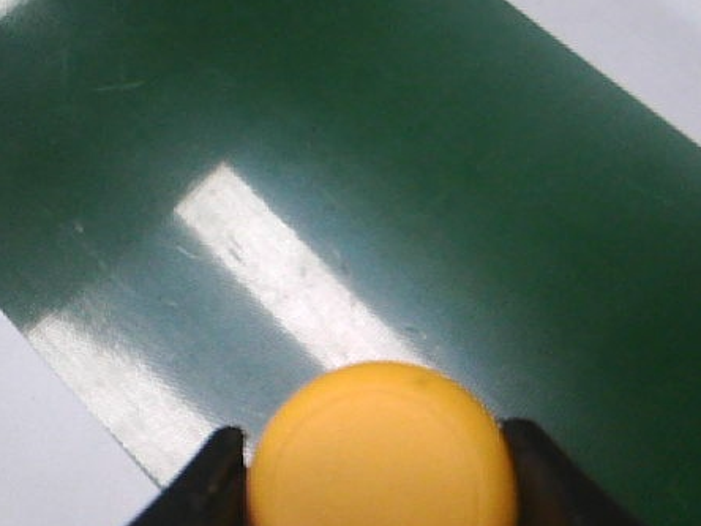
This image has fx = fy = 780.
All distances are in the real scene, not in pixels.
Question: how far between pixel (460, 395) and pixel (583, 259)
Answer: 90 millimeters.

Question: how far between pixel (671, 30) and pixel (332, 281)
Answer: 171 millimeters.

Question: how far between pixel (74, 436) and pixel (38, 234)
Answer: 88 millimeters.

